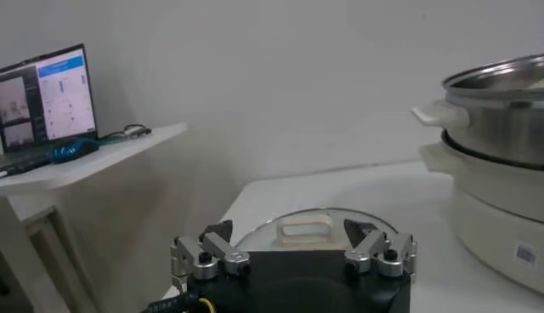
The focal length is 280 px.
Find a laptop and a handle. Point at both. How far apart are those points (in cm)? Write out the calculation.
Laptop: at (46, 97), depth ≈ 77.7 cm
Handle: at (440, 114), depth ≈ 31.4 cm
Gap in the image plane ≈ 84.0 cm
Depth gap = 77.7 − 31.4 = 46.3 cm
Total distance = √(gap in the image plane² + depth gap²) = √(84.0² + 46.3²) = 95.9 cm
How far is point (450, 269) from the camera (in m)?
0.35
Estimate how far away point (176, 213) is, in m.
0.91
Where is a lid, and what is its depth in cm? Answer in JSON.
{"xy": [308, 230], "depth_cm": 41.1}
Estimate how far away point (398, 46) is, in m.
0.62
